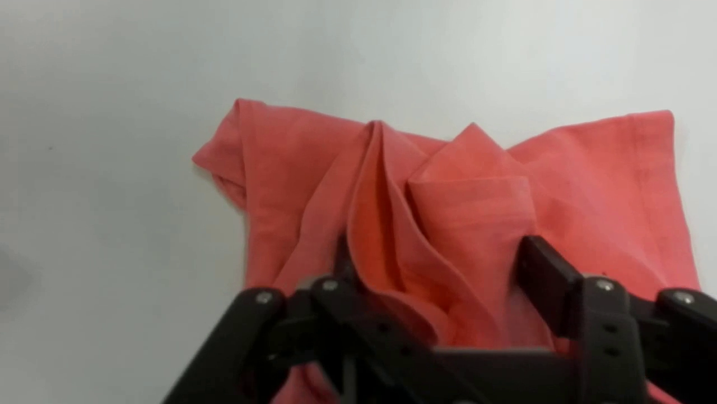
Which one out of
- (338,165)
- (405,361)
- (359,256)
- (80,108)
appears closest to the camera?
(405,361)

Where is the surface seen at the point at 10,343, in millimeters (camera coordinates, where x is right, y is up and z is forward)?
(-194, -78, 229)

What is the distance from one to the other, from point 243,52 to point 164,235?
0.10 meters

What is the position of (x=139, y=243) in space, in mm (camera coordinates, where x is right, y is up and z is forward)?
(-119, -22, 221)

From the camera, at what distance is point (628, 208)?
20.1 centimetres

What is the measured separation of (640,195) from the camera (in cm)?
20.4

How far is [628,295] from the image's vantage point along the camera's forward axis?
0.12 meters

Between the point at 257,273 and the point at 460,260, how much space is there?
0.10 meters

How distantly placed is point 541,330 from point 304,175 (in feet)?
0.41

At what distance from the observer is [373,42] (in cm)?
20.7

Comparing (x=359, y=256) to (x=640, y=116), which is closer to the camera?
(x=359, y=256)

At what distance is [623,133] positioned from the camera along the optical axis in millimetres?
203

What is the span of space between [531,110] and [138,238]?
216 mm

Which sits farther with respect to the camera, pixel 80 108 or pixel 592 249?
pixel 80 108

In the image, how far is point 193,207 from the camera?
0.22 metres

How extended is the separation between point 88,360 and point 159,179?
10.9cm

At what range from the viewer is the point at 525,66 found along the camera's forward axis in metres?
0.20

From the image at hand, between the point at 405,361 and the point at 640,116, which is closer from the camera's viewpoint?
the point at 405,361

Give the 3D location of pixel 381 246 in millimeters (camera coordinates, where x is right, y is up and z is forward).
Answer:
(9, -18, 172)

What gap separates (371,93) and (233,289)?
0.416 feet

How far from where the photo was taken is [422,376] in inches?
3.05

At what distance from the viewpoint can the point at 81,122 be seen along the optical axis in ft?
0.71

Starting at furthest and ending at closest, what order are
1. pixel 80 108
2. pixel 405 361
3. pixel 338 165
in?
1. pixel 80 108
2. pixel 338 165
3. pixel 405 361
